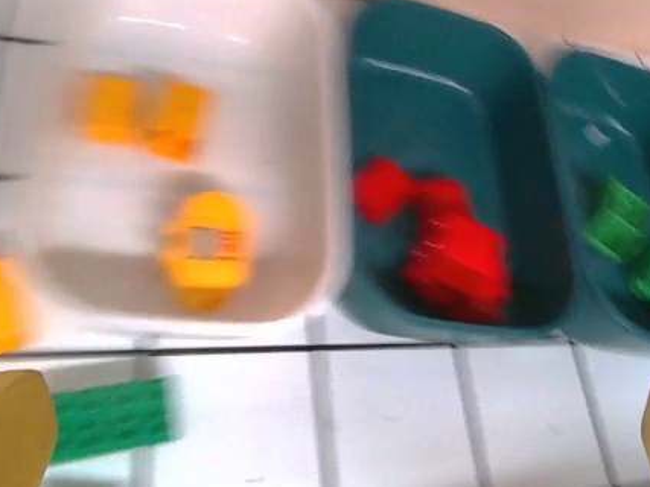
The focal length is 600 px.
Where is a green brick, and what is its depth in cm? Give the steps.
Location: (124, 416)
Edges: (103, 387), (114, 450)
Apparent size = sqrt((114 - 103)^2 + (450 - 387)^2) = 64 px
Actual size ≈ 3.0 cm
Depth = focal length * actual size / apparent size = 600 * 3.0 / 64 = 28.1 cm
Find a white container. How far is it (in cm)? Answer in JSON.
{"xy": [226, 26], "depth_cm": 42.6}
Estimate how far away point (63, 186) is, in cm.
34.5
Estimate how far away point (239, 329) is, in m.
0.286
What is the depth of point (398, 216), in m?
0.422
